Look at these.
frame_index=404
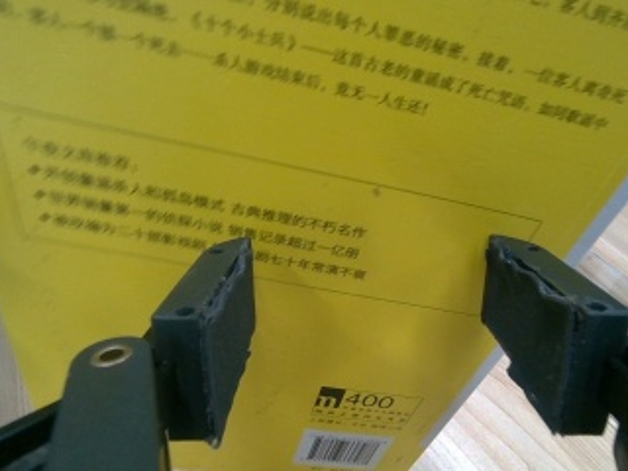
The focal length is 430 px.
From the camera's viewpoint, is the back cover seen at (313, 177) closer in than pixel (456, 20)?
no

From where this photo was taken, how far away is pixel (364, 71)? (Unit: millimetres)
~91 mm

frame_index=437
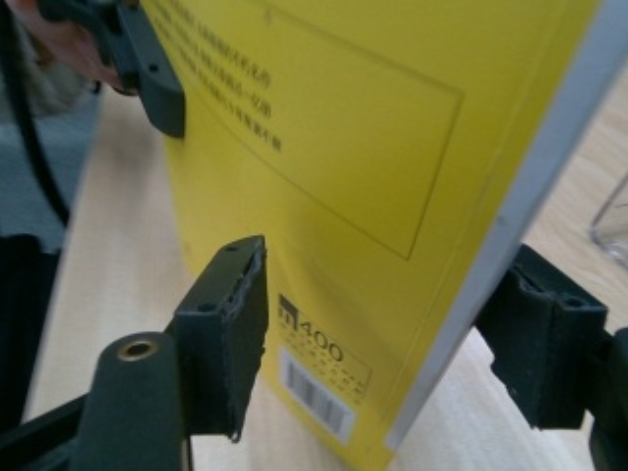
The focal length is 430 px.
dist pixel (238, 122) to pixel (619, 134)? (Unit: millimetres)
~355 mm

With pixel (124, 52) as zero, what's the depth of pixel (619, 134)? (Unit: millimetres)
~191 mm

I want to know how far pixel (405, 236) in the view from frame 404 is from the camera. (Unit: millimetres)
~113 mm

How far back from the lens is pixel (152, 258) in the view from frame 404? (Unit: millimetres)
~121 mm

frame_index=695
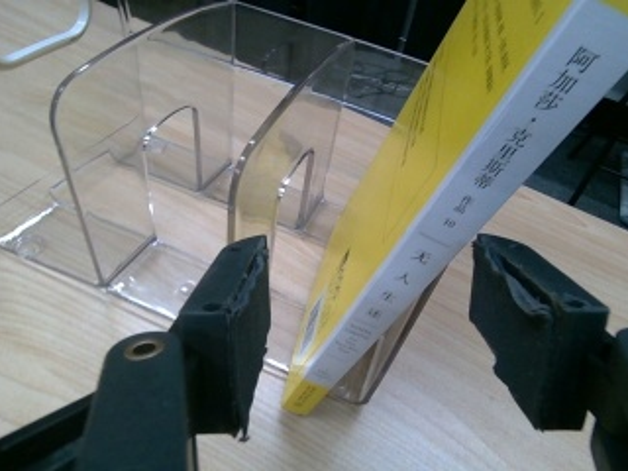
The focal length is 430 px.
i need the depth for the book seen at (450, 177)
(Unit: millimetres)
~102 mm

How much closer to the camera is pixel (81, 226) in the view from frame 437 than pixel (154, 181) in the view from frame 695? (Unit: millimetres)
77 mm

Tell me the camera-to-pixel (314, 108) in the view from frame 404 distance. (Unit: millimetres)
~96 mm

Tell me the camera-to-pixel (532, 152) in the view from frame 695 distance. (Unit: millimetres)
~92 mm

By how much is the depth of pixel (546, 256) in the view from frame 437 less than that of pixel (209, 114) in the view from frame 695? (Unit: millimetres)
53 mm

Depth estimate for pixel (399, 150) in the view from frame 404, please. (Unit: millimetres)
~101 mm

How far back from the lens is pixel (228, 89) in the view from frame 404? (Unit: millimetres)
~95 mm

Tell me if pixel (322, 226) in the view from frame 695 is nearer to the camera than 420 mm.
yes

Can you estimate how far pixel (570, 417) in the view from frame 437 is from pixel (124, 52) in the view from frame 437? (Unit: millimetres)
~160 mm

